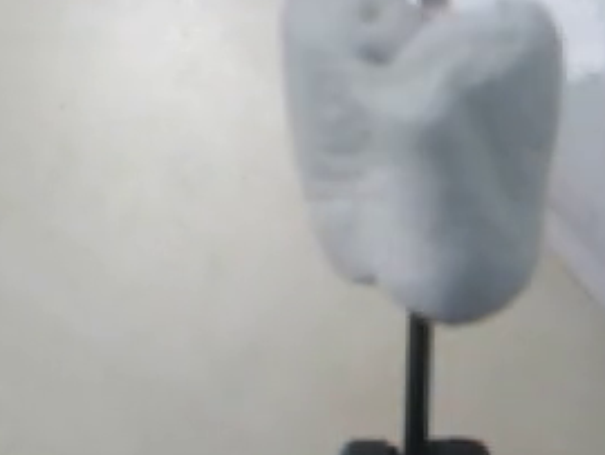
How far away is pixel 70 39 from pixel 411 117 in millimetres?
287

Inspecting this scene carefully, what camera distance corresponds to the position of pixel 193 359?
315 mm

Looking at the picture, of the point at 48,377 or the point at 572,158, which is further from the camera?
the point at 48,377

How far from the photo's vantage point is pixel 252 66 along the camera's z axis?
326mm

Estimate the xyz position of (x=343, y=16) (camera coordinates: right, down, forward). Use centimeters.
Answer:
(0.4, -1.9, 10.1)

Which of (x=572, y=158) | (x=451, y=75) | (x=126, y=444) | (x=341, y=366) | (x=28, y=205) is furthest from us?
(x=28, y=205)

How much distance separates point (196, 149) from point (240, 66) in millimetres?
28

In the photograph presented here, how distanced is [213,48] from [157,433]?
0.114 meters

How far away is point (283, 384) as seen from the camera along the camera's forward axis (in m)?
0.299

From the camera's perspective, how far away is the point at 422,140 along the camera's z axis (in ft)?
0.307

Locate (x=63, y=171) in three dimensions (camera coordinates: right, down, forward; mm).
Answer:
(-73, -17, 353)

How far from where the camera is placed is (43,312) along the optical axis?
34.6 cm

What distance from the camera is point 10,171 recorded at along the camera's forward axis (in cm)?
36.5

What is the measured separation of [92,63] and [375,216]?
0.273 meters

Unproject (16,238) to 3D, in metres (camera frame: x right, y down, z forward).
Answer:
(-0.088, 0.003, 0.358)

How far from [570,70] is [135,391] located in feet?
0.498

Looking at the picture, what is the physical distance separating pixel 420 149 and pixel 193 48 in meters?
0.252

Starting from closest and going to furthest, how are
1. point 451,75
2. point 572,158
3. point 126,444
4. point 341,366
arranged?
point 451,75 → point 572,158 → point 341,366 → point 126,444

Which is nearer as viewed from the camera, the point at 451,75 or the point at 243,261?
the point at 451,75

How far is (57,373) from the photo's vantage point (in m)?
0.339

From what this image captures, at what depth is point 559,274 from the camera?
0.266m

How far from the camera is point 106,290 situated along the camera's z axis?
0.336 meters
